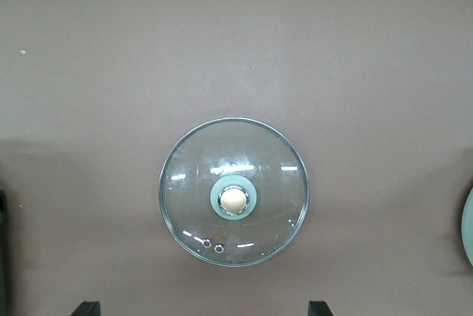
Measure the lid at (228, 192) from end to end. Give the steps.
Physical size ~ 24.0 cm
Opposite edges: (159, 192), (308, 192)
Apparent size = 308 - 159 = 149 px
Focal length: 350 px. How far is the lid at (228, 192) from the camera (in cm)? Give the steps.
Distance from the camera = focal length * physical size / apparent size = 350 * 24.0 / 149 = 56.4 cm
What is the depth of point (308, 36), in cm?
54.4
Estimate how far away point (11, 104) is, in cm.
55.8
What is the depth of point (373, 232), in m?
0.574
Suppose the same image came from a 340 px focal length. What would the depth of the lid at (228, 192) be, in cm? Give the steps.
Distance from the camera = focal length * physical size / apparent size = 340 * 24.0 / 149 = 54.8 cm
